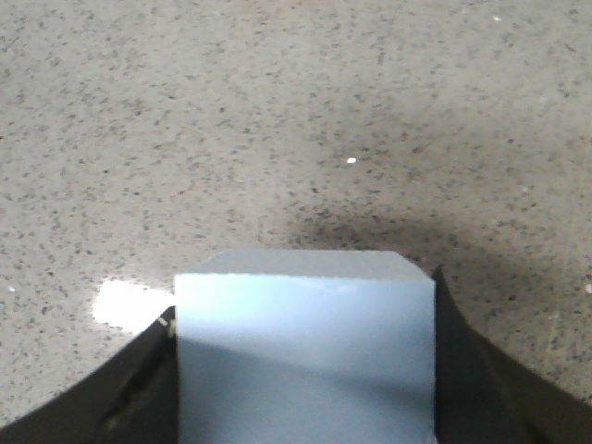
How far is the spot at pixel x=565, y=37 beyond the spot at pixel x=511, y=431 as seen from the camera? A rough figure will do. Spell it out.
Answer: one hundred fifty-four millimetres
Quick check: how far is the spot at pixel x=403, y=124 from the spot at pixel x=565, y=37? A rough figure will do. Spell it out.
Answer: eighty-seven millimetres
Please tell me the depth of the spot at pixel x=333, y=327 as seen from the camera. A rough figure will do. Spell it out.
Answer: one hundred two millimetres
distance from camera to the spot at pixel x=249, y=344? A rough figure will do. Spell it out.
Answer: one hundred two millimetres
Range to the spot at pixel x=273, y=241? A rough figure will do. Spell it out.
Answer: two hundred nineteen millimetres
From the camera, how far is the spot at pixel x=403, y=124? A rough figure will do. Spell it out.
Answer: two hundred twenty-one millimetres
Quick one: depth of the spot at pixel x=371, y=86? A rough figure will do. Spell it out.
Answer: two hundred twenty-three millimetres
